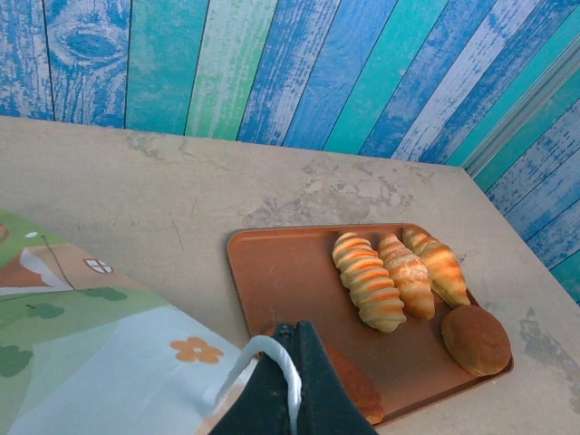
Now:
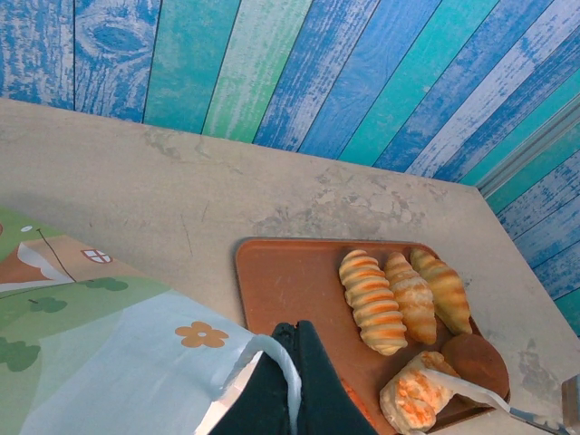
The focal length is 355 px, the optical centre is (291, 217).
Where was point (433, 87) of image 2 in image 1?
[408, 70]
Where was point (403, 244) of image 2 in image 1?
[395, 225]
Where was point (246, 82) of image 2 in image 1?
[224, 79]
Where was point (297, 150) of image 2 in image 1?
[281, 144]
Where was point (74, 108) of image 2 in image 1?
[54, 119]
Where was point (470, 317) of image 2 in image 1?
[467, 290]
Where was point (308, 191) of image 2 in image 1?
[295, 182]
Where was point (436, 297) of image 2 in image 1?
[431, 272]
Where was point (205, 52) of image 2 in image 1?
[179, 52]
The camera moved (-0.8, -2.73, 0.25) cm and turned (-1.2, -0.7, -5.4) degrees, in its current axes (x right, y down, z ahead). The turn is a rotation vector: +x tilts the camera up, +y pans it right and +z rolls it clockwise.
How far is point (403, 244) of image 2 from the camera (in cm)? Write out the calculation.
In image 1: (395, 225)
Lens distortion: small
Corrected for the turn = (395, 225) rotated by (1.2, 0.7, 5.4) degrees = (399, 228)
Shift in y = 228 - 244 = -16 px
Pixels from centre = 228 - 217 = 11 px
Depth = (focal length * move down - pixels from centre * move ahead) / shift = (355 * (-2.73) - 11 * 0.25) / (-16) = (-969.15 - 2.75) / (-16) = -971.9 / (-16) = 60.7 cm
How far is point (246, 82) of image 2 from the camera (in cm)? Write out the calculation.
In image 1: (224, 79)
Lens distortion: small
Corrected for the turn = (224, 79) rotated by (1.2, 0.7, 5.4) degrees = (242, 65)
Shift in y = 65 - 82 = -17 px
Pixels from centre = 65 - 217 = -152 px
Depth = (focal length * move down - pixels from centre * move ahead) / shift = (355 * (-2.73) - (-152) * 0.25) / (-17) = (-969.15 - (-38)) / (-17) = -931.15 / (-17) = 54.8 cm
